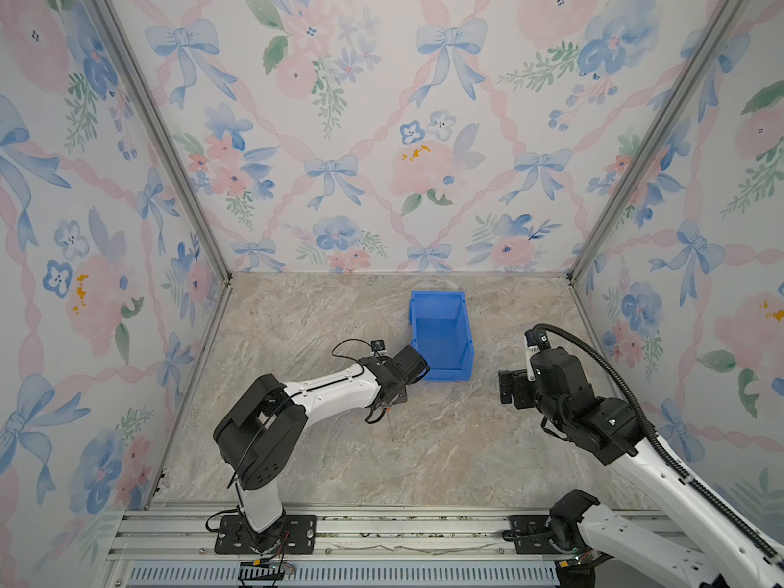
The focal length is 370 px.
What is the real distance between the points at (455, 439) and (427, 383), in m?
0.16
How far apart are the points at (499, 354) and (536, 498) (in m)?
0.37
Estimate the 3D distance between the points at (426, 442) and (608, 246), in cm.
79.5
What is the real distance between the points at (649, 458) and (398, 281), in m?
0.85
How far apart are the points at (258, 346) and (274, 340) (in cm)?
4.6
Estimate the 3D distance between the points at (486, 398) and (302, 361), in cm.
50.8
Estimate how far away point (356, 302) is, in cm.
115.6
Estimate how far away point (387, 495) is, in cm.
80.7
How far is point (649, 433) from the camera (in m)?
0.49
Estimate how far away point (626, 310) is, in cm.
101.2
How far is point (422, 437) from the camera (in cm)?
89.0
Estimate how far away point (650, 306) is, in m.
0.92
